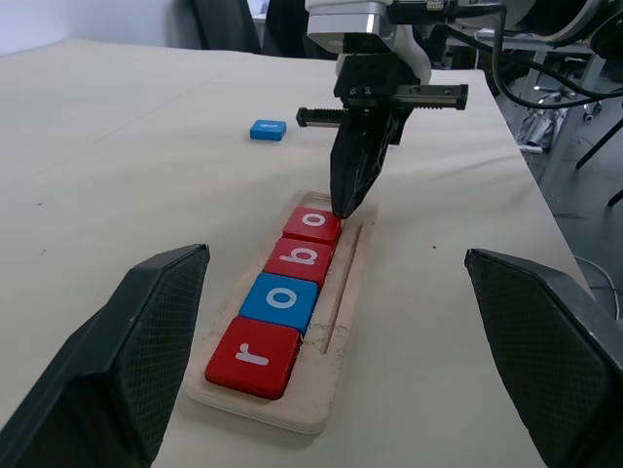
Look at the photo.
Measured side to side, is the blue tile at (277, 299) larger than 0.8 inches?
yes
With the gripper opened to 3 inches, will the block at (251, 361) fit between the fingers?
yes
